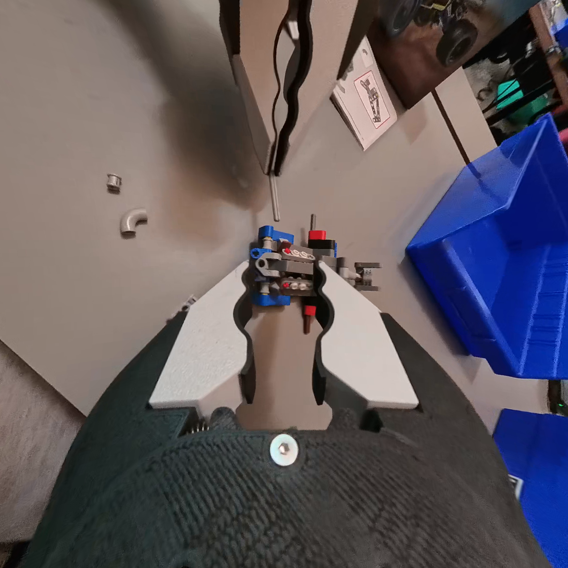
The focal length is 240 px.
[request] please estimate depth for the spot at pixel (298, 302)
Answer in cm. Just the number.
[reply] 20.7
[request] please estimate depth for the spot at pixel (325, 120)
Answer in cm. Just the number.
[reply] 25.9
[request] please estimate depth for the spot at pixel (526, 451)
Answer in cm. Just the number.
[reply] 33.7
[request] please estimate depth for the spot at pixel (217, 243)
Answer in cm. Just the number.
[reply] 18.0
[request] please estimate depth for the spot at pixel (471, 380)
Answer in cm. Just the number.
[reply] 32.4
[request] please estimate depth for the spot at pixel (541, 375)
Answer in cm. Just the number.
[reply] 26.9
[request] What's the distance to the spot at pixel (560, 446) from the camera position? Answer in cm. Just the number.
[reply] 32.0
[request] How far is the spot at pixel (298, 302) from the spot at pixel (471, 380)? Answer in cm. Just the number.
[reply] 29.3
